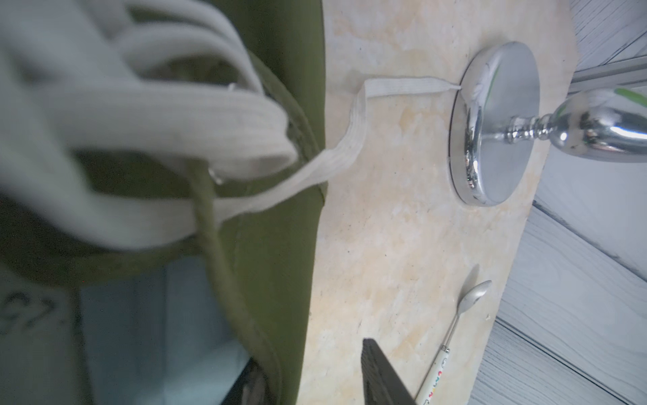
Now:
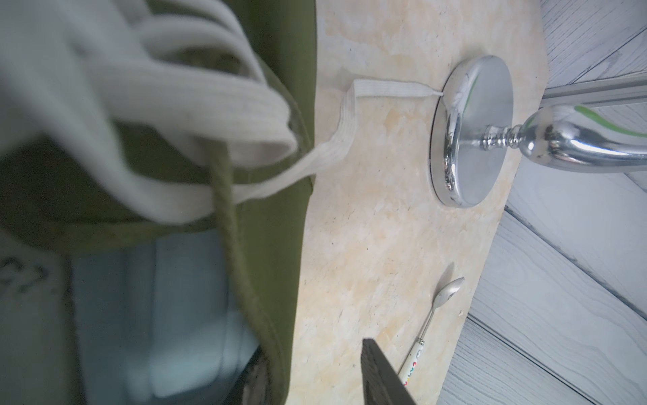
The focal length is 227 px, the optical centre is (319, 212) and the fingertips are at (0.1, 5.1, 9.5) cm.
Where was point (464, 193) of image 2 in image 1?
[489, 191]
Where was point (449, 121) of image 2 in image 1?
[469, 115]
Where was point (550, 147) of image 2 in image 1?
[587, 136]
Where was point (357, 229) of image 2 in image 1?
[373, 235]
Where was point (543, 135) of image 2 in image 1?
[578, 124]
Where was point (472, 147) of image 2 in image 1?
[496, 142]
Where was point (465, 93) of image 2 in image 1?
[486, 85]
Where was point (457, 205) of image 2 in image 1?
[481, 204]
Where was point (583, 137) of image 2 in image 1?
[626, 123]
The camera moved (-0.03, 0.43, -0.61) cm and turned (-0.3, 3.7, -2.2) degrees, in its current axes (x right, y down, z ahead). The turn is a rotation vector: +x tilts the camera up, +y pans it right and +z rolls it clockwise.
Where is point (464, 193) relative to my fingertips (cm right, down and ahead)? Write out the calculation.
In image 1: (489, 191)
Lens distortion: small
With the camera's turn undone = (489, 191) rotated by (0.3, -3.7, 2.2) degrees = (468, 197)
Parallax in x = 468 − 464 = 4 px, too small to triangulate
Estimated depth ≈ 24.5 cm
Right of the camera ≈ 15.7 cm
Down from the camera ≈ -1.9 cm
Offset = (right, down, depth) − fingertips = (15.7, -1.9, 24.5) − (0.1, 5.1, 9.5) = (15.6, -7.0, 15.0) cm
Between the fingers? no
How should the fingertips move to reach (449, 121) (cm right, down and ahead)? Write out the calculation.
In image 1: (469, 115)
Lens distortion: small
With the camera's turn undone = (469, 115) rotated by (0.3, -3.7, 2.2) degrees = (452, 123)
Parallax in x = 452 − 449 = 3 px, too small to triangulate
Estimated depth ≈ 21.8 cm
Right of the camera ≈ 12.5 cm
Down from the camera ≈ -8.1 cm
Offset = (right, down, depth) − fingertips = (12.5, -8.1, 21.8) − (0.1, 5.1, 9.5) = (12.4, -13.2, 12.3) cm
Between the fingers? no
